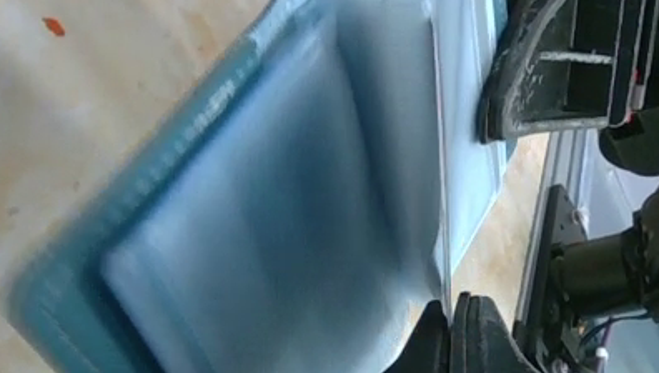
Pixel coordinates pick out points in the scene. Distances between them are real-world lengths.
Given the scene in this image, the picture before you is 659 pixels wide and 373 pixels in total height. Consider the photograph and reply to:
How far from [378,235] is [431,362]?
57mm

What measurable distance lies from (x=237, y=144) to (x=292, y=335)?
3.8cm

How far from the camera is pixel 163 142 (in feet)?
0.355

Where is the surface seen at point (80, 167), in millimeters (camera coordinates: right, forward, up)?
(-75, 240, 6)

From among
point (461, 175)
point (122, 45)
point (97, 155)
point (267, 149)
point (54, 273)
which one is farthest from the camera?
point (122, 45)

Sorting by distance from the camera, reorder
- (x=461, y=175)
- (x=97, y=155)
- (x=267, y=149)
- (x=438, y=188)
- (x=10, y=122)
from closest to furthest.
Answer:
(x=267, y=149) → (x=438, y=188) → (x=461, y=175) → (x=10, y=122) → (x=97, y=155)

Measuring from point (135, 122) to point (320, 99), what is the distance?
13.9 cm

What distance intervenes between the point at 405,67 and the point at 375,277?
46 millimetres

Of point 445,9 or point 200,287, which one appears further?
point 445,9

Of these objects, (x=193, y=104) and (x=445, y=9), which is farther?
(x=445, y=9)

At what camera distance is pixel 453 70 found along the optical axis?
178mm

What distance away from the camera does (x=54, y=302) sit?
0.095 m

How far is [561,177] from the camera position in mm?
653

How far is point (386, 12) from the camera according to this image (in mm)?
145

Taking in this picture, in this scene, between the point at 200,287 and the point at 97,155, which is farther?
the point at 97,155

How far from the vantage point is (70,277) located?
3.80 inches

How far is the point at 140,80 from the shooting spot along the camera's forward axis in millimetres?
269

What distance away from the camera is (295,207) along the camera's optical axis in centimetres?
13.3

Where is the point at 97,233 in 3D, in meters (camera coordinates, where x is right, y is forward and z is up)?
(-0.029, 0.099, -0.006)

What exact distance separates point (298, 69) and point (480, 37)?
0.079 meters

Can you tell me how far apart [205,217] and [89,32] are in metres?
0.165

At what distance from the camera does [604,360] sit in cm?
58.7

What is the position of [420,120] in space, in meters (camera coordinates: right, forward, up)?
(0.020, 0.156, 0.014)
